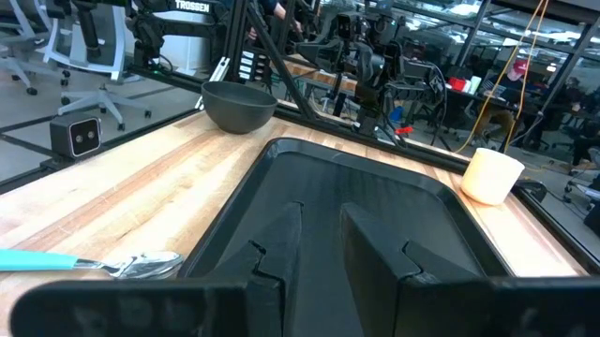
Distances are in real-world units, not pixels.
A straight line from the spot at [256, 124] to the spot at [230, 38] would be 10.8 in long.
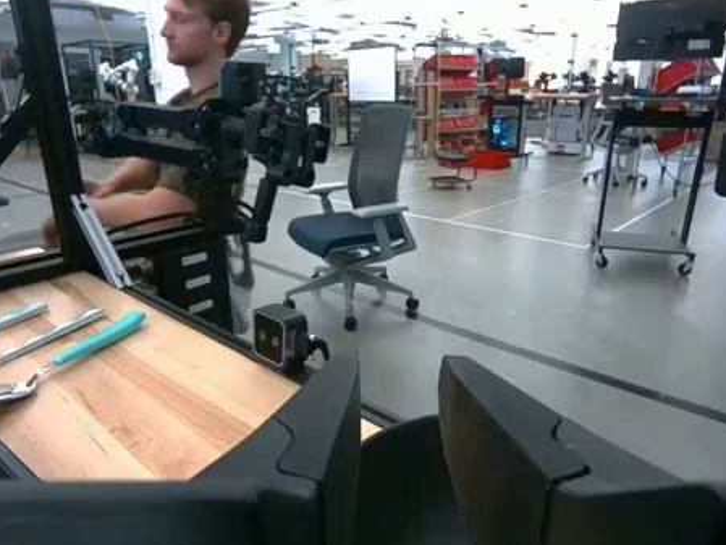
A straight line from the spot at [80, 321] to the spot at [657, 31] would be 129.6 in long.
